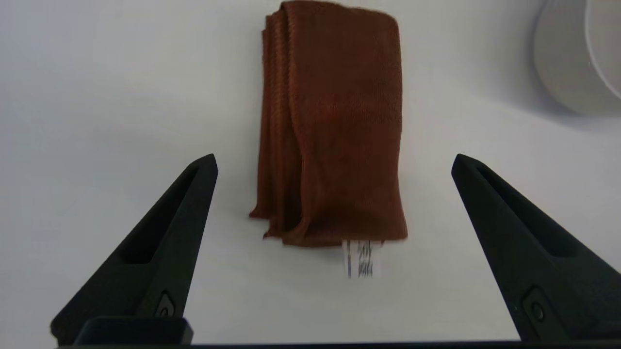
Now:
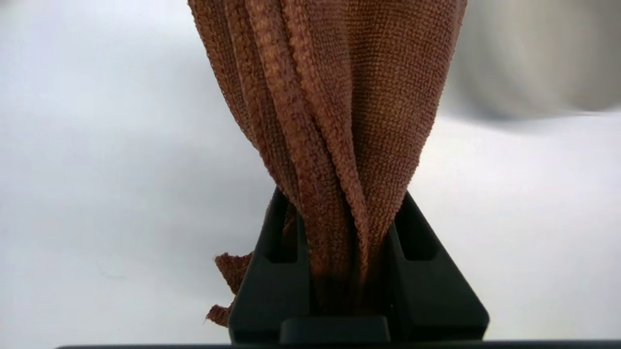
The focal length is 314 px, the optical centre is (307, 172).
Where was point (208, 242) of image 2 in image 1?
hidden
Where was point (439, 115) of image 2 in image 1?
[507, 104]
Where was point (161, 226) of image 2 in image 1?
[231, 171]
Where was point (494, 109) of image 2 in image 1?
[563, 105]
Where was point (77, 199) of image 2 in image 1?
[161, 136]
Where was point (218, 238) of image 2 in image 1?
hidden
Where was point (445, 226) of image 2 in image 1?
hidden
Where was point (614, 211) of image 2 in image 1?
out of view
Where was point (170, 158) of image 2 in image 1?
[246, 110]
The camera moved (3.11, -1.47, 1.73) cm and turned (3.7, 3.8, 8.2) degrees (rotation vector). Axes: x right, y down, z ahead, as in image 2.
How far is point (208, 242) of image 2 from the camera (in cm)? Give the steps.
In image 1: hidden, so can't triangulate
Depth by eye: about 23.0 cm
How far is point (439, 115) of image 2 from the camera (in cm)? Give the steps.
In image 1: (507, 104)
Lens distortion: small
With the camera's turn undone = (507, 104) rotated by (-3.7, -3.8, -8.2) degrees = (467, 102)
Parallax in x = 467 - 439 = 28 px
Pixels from centre = 467 - 307 = 160 px
Depth = (focal length * move right - pixels from centre * move ahead) / parallax = (314 * 3.11 - 160 * 1.73) / 28 = (976.54 - 276.8) / 28 = 699.74 / 28 = 25.0 cm
